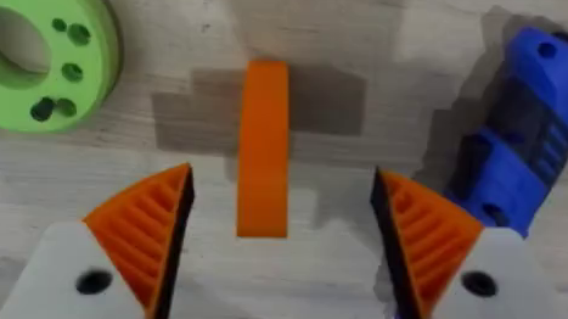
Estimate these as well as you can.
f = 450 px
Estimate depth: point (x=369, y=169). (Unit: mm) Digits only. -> 264
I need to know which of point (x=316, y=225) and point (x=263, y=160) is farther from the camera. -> point (x=316, y=225)
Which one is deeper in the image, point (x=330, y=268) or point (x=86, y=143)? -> point (x=330, y=268)
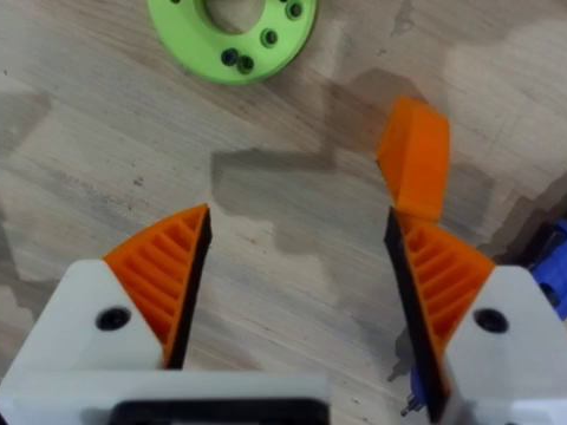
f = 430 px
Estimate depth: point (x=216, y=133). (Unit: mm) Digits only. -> 274
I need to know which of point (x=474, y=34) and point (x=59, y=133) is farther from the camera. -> point (x=59, y=133)
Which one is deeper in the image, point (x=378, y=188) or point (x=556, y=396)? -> point (x=378, y=188)
